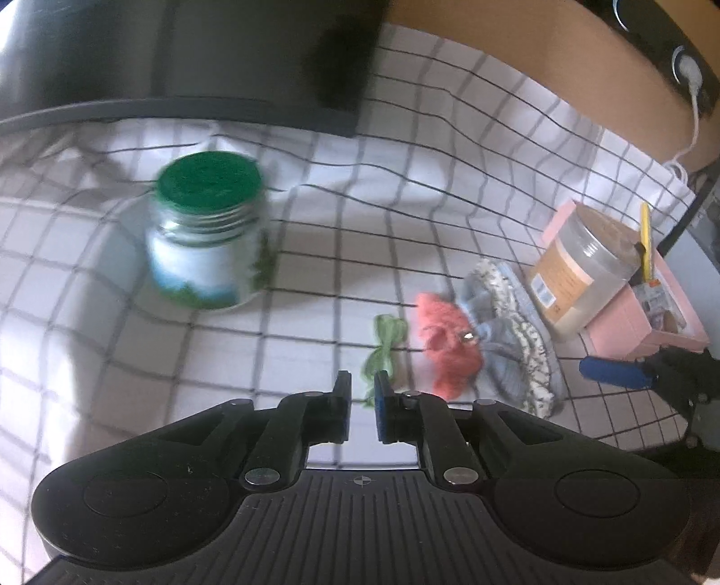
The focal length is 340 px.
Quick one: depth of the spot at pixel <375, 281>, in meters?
~0.257 meters

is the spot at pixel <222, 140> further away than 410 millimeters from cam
no

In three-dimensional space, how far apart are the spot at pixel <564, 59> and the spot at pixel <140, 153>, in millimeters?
~483 millimeters

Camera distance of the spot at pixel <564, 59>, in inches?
~10.5 inches

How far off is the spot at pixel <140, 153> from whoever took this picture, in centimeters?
~26.2 centimeters

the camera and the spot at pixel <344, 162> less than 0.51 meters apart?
yes

